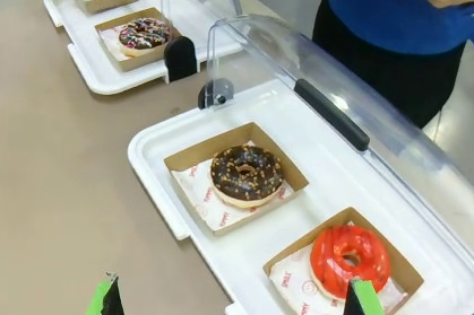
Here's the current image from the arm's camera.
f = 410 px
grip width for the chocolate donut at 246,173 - 3.6 inches
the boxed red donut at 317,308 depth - 17.1 inches
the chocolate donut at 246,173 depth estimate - 20.2 inches
